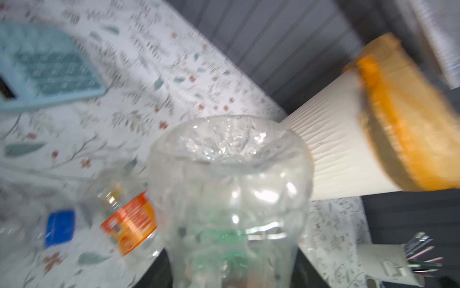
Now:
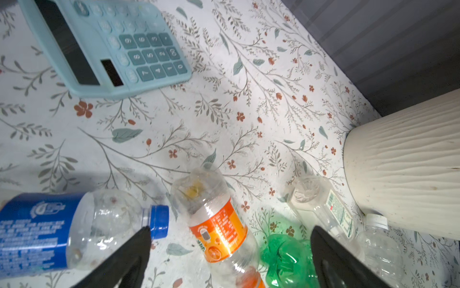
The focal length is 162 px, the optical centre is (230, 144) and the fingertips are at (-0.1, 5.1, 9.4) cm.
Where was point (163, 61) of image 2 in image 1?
[71, 77]
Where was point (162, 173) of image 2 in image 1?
[72, 183]
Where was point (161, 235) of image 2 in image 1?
[61, 239]
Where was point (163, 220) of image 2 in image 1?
[64, 224]
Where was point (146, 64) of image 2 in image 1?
[49, 80]
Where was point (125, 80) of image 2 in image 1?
[21, 95]
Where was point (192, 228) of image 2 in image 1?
[102, 225]
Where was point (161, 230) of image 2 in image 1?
[62, 234]
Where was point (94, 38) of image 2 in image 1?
out of view
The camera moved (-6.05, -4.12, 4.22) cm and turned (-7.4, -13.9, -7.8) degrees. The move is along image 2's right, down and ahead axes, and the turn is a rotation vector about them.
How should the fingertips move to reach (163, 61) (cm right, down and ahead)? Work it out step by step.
Match in image 1: (71, 77)
Lens distortion: small
With the camera's turn undone = (71, 77) rotated by (7.4, 13.9, 7.8) degrees = (137, 49)
Shift in x = 137 - 163 = -26 px
Pixels from centre = 137 - 230 = -93 px
Depth = (focal length * move right - pixels from centre * move ahead) / shift = (162 * (-6.05) - (-93) * 4.22) / (-26) = (-980.1 - (-392.46)) / (-26) = -587.64 / (-26) = 22.6 cm
Right of the camera ~ -9.3 cm
Down from the camera ~ -10.8 cm
From the fingertips = (right, down, depth) - fingertips = (-9.3, -10.8, 22.6) - (-0.1, 5.1, 9.4) = (-9.2, -15.9, 13.2) cm
Would the fingertips close on that exact spot? no
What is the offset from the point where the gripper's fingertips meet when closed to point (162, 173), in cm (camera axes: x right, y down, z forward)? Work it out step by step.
Match in image 1: (72, 183)
Lens distortion: small
With the camera's turn undone = (72, 183) rotated by (7.4, 13.9, 7.8) degrees = (135, 141)
Shift in y = 141 - 173 = -32 px
Pixels from centre = 141 - 144 = -3 px
Depth = (focal length * move down - pixels from centre * move ahead) / shift = (162 * (-4.12) - (-3) * 4.22) / (-32) = (-667.44 - (-12.66)) / (-32) = -654.78 / (-32) = 20.5 cm
Right of the camera ~ -8.6 cm
Down from the camera ~ 3.5 cm
From the fingertips = (right, down, depth) - fingertips = (-8.6, 3.5, 20.5) - (-0.1, 5.1, 9.4) = (-8.5, -1.6, 11.1) cm
Would the fingertips close on that exact spot? no
